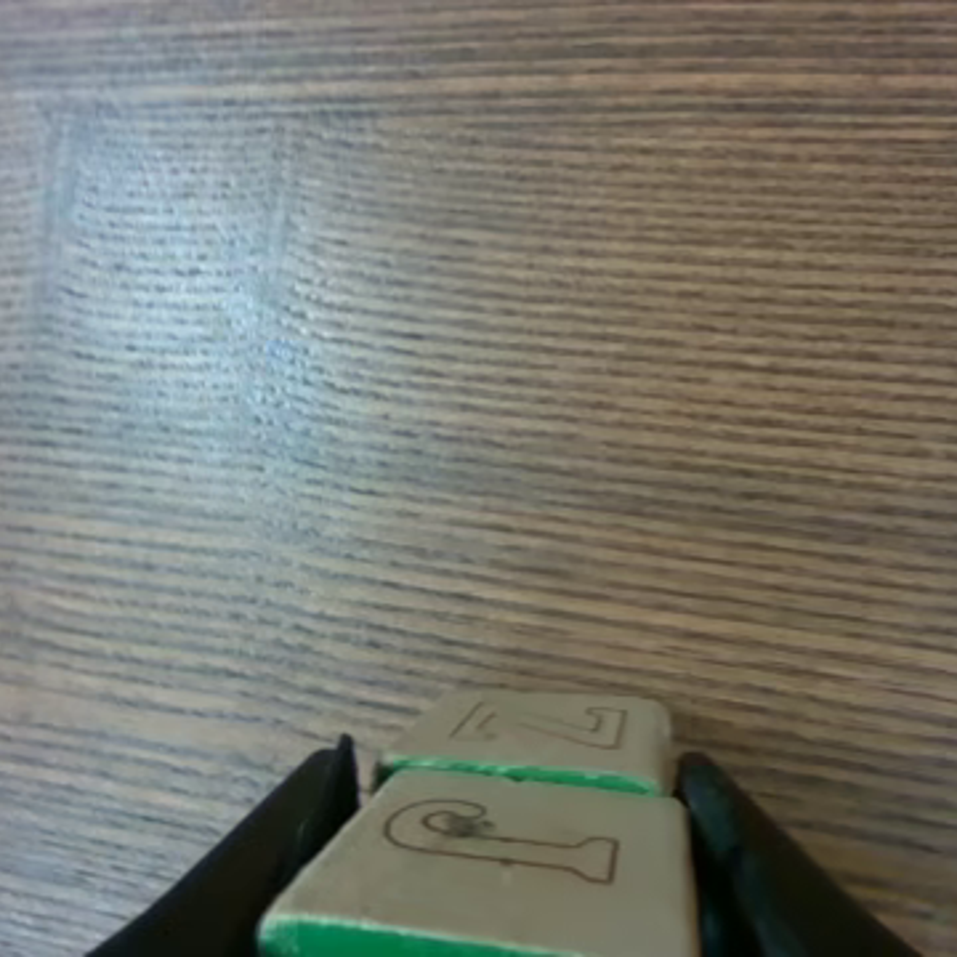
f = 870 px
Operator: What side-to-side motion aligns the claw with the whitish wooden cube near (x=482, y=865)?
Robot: Left by 0.2 cm
